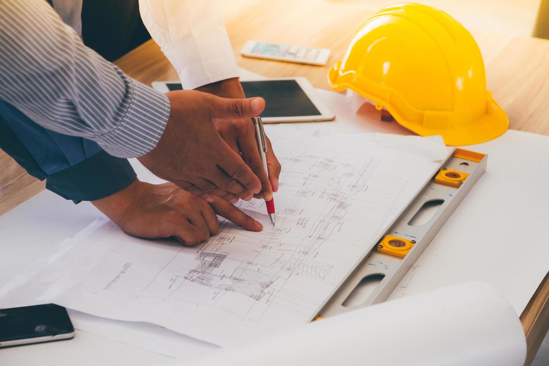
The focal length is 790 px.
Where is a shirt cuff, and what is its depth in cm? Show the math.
Pixel: (92, 177)
Edges: (46, 188), (132, 170)
Size in pixels = sqrt((132 - 46)^2 + (188 - 170)^2) = 88 px
Physical size: about 10.1 cm
Distance = focal length * physical size / size in pixels = 790 * 10.1 / 88 = 90.7 cm
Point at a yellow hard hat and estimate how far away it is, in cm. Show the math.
Pixel: (422, 74)
Edges: (356, 31), (506, 128)
Size in pixels = sqrt((506 - 356)^2 + (128 - 31)^2) = 179 px
Physical size: about 24.8 cm
Distance = focal length * physical size / size in pixels = 790 * 24.8 / 179 = 109.5 cm
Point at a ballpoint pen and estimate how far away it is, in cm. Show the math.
Pixel: (263, 159)
Edges: (258, 116), (273, 225)
Size in pixels = sqrt((273 - 258)^2 + (225 - 116)^2) = 110 px
Physical size: about 12.8 cm
Distance = focal length * physical size / size in pixels = 790 * 12.8 / 110 = 91.9 cm
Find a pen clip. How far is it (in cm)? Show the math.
Pixel: (263, 135)
Edges: (260, 117), (265, 152)
Size in pixels = sqrt((265 - 260)^2 + (152 - 117)^2) = 35 px
Physical size: about 4.2 cm
Distance = focal length * physical size / size in pixels = 790 * 4.2 / 35 = 94.8 cm
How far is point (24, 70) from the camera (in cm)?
70.7
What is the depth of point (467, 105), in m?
1.091
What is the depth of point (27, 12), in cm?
70.0
